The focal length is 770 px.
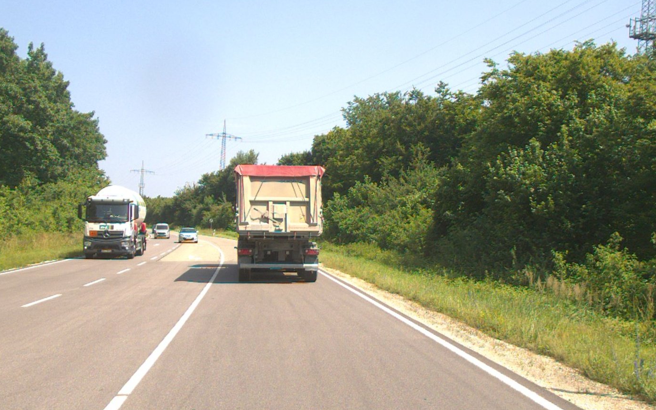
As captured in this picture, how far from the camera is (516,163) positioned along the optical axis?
26.4 m

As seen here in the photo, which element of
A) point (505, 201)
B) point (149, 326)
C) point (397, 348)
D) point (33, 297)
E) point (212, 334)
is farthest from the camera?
point (505, 201)

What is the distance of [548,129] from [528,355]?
19099 millimetres

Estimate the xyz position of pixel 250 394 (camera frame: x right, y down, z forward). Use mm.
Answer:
(-731, 1712, 7193)

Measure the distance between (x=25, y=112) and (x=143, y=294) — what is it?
5217 cm

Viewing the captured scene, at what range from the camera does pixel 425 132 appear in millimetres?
62338

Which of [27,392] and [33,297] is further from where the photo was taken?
[33,297]

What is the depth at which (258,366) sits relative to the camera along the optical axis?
8.71 meters

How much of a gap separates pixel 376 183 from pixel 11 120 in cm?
2960

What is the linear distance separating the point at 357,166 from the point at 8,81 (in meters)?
30.1

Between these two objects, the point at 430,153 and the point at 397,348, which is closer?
the point at 397,348

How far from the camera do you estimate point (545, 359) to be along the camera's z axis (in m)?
9.84

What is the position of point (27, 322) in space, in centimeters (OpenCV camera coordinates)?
(-491, 184, 1233)

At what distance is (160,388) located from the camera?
7.30m

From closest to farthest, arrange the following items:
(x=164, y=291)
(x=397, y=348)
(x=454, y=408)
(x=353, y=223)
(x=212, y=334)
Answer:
(x=454, y=408)
(x=397, y=348)
(x=212, y=334)
(x=164, y=291)
(x=353, y=223)

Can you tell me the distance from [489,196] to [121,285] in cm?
1390

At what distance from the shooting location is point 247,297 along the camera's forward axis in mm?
17703

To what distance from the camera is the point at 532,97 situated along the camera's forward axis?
1116 inches

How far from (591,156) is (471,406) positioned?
69.4 feet

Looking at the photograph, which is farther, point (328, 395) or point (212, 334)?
point (212, 334)

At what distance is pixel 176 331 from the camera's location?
37.9ft

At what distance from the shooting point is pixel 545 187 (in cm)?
2533

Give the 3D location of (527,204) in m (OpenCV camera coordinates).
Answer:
(6.63, -0.02, 25.80)
